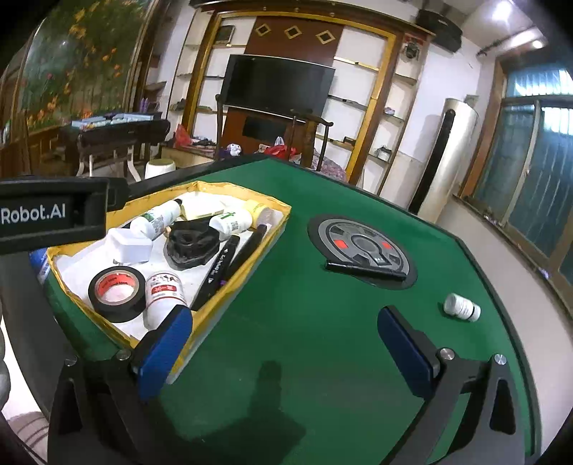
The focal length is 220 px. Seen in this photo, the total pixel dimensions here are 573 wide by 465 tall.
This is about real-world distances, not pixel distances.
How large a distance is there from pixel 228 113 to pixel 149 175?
4.381 ft

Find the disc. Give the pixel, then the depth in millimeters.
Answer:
(362, 247), 375 millimeters

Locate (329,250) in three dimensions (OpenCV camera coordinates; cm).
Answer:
(6.7, 1.5, 33.5)

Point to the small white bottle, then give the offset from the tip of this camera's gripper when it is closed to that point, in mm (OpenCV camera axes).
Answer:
[461,308], offset (270, 67, 119)

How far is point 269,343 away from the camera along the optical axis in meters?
0.18

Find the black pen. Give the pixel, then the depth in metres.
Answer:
(365,270), 0.302 metres

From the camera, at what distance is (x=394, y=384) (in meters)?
0.16

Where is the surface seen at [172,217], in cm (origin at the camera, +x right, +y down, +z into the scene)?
(-14.5, -3.0, 25.2)

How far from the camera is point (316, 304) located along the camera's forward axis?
0.23m

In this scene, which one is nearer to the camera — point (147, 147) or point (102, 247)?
point (102, 247)

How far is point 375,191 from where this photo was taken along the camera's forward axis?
2185 mm

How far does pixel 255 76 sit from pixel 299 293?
2.52 meters

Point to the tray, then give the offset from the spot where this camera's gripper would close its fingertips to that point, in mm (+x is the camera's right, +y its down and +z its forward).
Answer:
(247, 267), offset (-33, -15, 51)

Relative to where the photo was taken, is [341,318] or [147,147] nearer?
[341,318]

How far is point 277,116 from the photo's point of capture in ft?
7.04

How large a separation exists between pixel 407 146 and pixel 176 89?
3.02 metres

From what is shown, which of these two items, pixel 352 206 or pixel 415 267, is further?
pixel 352 206

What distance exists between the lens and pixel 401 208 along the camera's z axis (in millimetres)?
701

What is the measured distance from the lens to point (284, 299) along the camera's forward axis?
0.748ft

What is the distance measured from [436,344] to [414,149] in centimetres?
232.4

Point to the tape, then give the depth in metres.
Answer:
[116, 288], 0.162 metres

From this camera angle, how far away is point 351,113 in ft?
6.35
